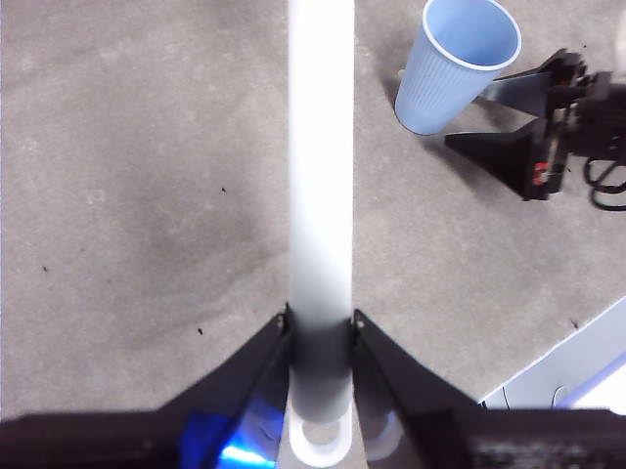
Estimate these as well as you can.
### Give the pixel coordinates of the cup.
x=454, y=68

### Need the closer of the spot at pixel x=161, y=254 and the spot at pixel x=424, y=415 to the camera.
The nearer one is the spot at pixel x=424, y=415.

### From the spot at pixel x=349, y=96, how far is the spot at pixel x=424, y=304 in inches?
It comes to 11.3in.

